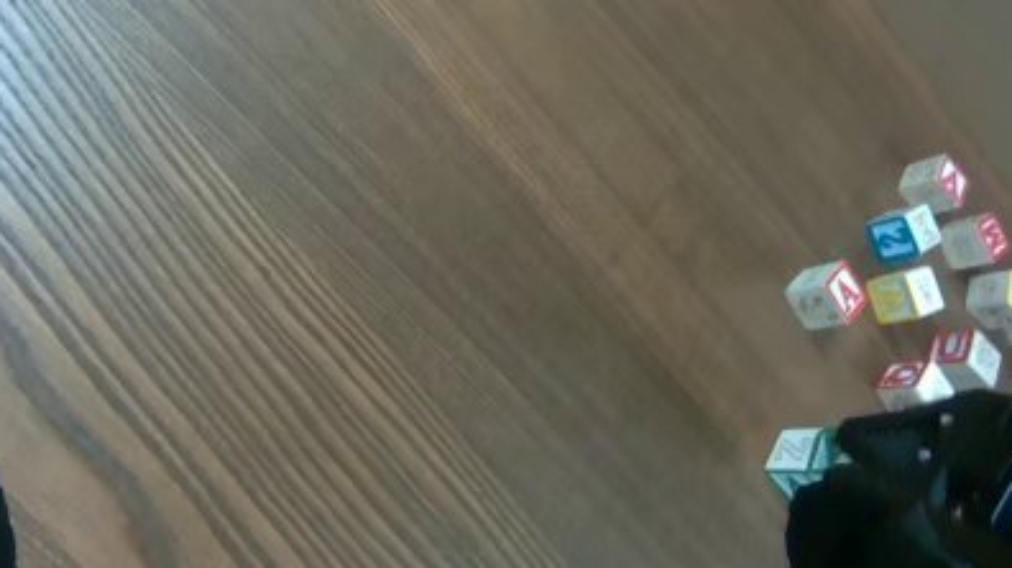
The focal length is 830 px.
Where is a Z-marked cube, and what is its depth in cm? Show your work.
Location: (826, 295)
Opposite edges: (793, 304), (862, 287)
Apparent size = √((862 − 793)² + (304 − 287)²) = 71 px
Actual size ≈ 4.2 cm
Distance from the camera = focal length × actual size / apparent size = 830 × 4.2 / 71 = 49.1 cm
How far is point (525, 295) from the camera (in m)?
0.430
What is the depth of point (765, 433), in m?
0.480
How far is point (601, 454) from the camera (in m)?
0.425
